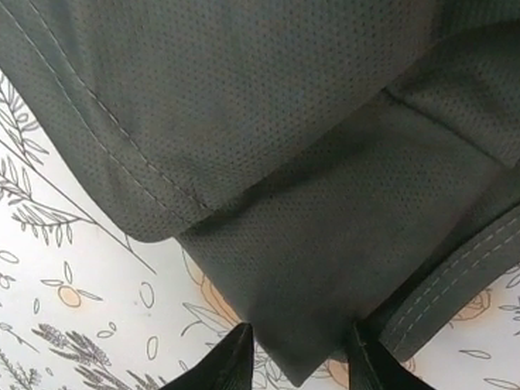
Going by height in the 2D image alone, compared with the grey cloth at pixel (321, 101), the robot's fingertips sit lower.
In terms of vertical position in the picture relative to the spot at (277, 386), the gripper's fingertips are further up.
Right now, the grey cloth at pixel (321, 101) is 6.9 cm from the gripper tips.
